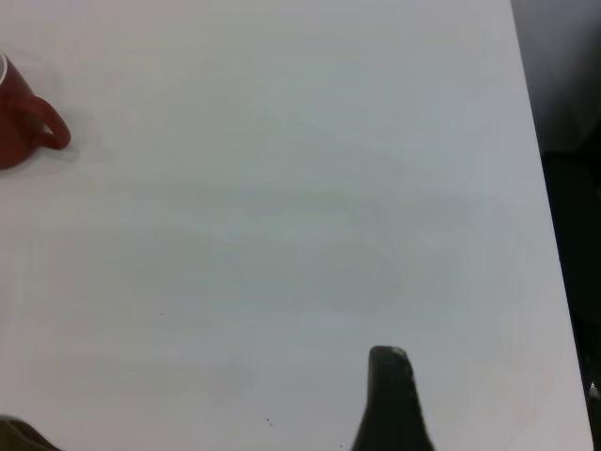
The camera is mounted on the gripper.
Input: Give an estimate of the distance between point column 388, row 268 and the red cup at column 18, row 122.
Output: 35.3 cm
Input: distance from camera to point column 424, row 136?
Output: 58.8 cm
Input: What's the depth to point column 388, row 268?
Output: 51.5 cm
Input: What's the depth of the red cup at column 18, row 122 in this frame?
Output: 50.9 cm
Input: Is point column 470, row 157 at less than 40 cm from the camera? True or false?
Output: false
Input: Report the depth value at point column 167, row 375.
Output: 46.2 cm
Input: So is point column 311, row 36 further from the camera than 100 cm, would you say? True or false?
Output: false
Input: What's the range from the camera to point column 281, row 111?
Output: 59.8 cm
